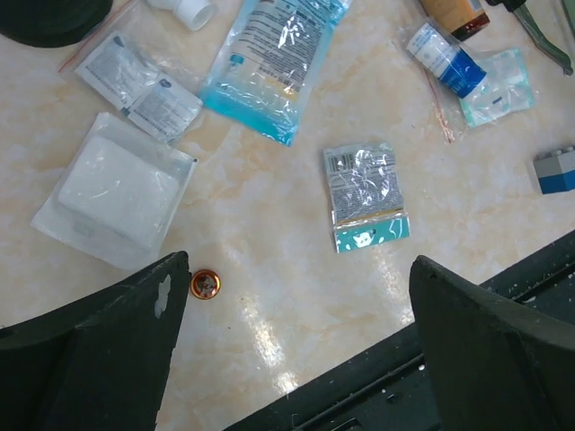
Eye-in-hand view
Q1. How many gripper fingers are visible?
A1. Two fingers

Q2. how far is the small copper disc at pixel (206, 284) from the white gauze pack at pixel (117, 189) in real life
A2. approximately 109 mm

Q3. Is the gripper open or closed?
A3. It is open

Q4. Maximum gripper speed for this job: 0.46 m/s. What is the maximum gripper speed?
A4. The maximum gripper speed is 0.46 m/s.

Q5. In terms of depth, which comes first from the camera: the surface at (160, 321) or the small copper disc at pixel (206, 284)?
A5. the surface at (160, 321)

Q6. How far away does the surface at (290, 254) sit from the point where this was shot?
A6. approximately 359 mm

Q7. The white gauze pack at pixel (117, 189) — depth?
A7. approximately 327 mm

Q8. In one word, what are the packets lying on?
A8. Tabletop

